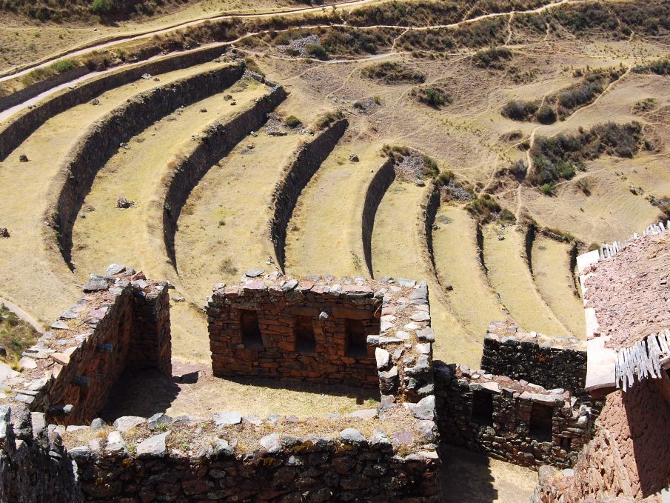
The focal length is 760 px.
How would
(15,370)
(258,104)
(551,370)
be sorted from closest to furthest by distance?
(15,370) < (551,370) < (258,104)

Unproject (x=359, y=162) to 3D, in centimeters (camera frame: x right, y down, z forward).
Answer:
(143, -518, 4442)

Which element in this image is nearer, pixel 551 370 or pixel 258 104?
pixel 551 370

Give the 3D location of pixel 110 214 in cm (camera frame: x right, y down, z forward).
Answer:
(-912, -151, 3153)

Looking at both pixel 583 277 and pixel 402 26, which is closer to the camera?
pixel 583 277

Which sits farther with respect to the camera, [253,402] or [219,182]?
[219,182]

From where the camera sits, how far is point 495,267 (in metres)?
38.0

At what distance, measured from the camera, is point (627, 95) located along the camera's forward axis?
59042 millimetres

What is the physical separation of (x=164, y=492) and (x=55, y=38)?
1745 inches

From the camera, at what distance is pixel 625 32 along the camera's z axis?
68.3 m

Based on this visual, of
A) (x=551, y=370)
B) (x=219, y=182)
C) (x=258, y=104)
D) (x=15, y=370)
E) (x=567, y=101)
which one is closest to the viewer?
(x=15, y=370)

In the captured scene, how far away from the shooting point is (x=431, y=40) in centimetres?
6144

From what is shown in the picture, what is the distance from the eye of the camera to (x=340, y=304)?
1375cm

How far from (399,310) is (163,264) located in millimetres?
15586

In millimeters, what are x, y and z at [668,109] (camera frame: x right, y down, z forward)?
(25975, -11064, 58082)

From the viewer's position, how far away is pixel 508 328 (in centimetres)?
1581

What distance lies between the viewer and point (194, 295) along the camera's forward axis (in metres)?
25.9

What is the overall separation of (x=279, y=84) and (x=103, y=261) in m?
25.7

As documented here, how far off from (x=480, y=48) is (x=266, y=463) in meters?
57.8

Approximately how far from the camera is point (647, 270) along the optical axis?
9002mm

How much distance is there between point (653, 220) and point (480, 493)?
123ft

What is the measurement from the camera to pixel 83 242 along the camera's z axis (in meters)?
29.3

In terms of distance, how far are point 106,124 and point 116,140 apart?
0.94 meters
